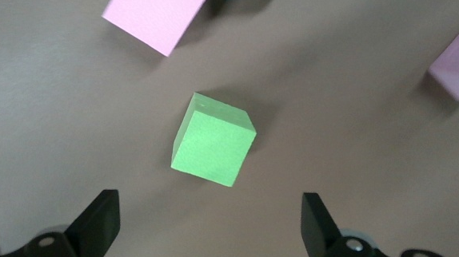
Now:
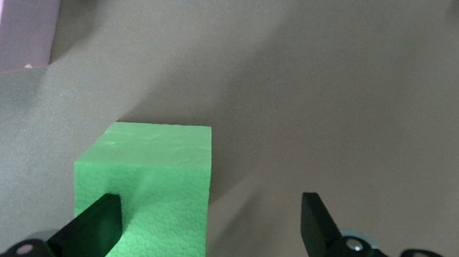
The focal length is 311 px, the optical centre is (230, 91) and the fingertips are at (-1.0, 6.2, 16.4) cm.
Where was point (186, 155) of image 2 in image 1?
[243, 123]
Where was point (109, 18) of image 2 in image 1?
[213, 35]
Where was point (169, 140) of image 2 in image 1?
[229, 112]
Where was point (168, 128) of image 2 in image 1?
[225, 105]
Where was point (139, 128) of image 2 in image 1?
[211, 100]
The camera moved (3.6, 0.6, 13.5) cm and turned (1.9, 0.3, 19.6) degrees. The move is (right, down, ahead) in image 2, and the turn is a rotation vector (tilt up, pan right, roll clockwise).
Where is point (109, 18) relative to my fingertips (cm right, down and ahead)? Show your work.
In image 1: (213, 35)
Lens distortion: small
Without the rotation = (213, 35) rotated by (-1.9, -0.3, -19.6) degrees = (196, 55)
Parallax in x = 196 - 109 = 87 px
Pixels from centre = 196 - 230 = -34 px
Depth = (focal length · move right - pixels from centre · move ahead) / parallax = (311 · 3.6 - (-34) · 13.5) / 87 = (1119.6 - (-459)) / 87 = 1578.6 / 87 = 18.1 cm
Right of the camera = (x - centre x) · depth / focal length = (109 - 230) · 18.1 / 311 = -7.0 cm
Down from the camera = (y - centre y) · depth / focal length = (18 - 91) · 18.1 / 311 = -4.2 cm
From the fingertips = (right, down, depth) - fingertips = (-7.0, -4.2, 18.1) - (-1.0, 6.2, 16.4) = (-6.0, -10.4, 1.7) cm
Would the fingertips close on that exact spot? no
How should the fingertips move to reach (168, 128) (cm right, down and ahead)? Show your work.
In image 1: (225, 105)
Lens distortion: small
Without the rotation = (225, 105) rotated by (-1.9, -0.3, -19.6) degrees = (230, 116)
Parallax in x = 230 - 168 = 62 px
Pixels from centre = 230 - 230 = 0 px
Depth = (focal length · move right - pixels from centre · move ahead) / parallax = (311 · 3.6 - 0 · 13.5) / 62 = (1119.6 - 0) / 62 = 1119.6 / 62 = 18.1 cm
Right of the camera = (x - centre x) · depth / focal length = (168 - 230) · 18.1 / 311 = -3.6 cm
Down from the camera = (y - centre y) · depth / focal length = (128 - 91) · 18.1 / 311 = 2.2 cm
From the fingertips = (right, down, depth) - fingertips = (-3.6, 2.2, 18.1) - (-1.0, 6.2, 16.4) = (-2.6, -4.0, 1.7) cm
Would the fingertips close on that exact spot? no
